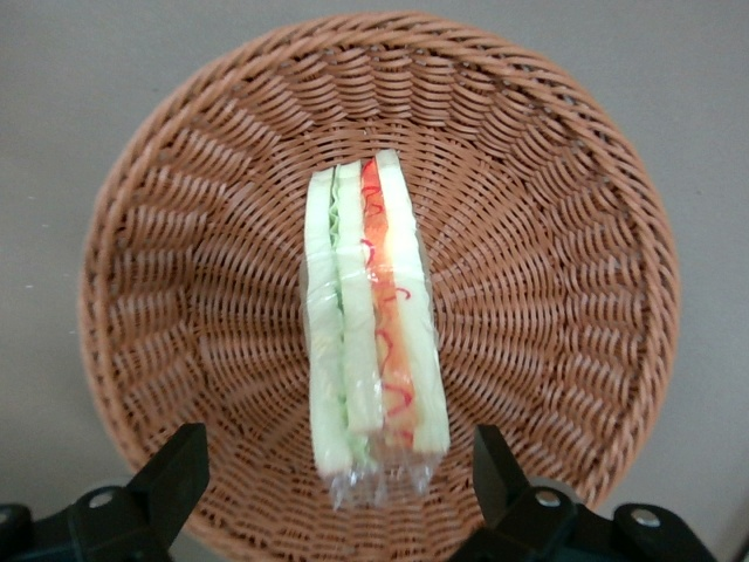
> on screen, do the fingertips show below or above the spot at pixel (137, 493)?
above
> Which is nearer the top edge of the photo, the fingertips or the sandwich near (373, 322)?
the sandwich near (373, 322)
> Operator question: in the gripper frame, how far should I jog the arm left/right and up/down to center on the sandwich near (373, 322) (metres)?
right by 0.01 metres; up by 0.04 metres
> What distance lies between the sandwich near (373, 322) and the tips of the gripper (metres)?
0.04 metres
